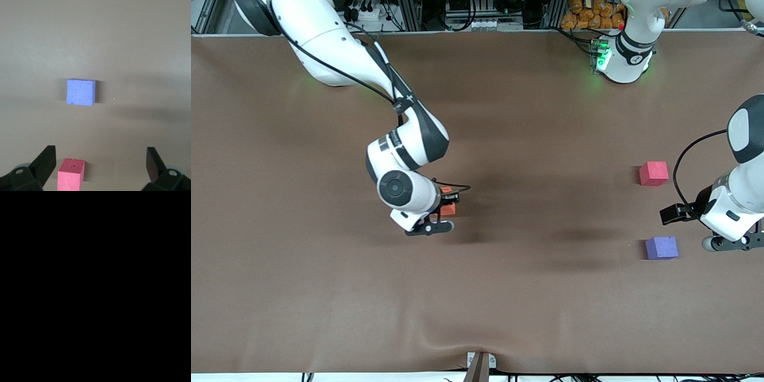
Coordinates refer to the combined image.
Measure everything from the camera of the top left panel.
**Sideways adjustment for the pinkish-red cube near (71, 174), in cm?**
left 9.2 cm

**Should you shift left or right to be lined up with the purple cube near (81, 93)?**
left

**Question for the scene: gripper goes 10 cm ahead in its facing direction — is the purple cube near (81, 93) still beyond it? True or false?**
true

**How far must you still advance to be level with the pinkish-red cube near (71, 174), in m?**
about 0.222 m

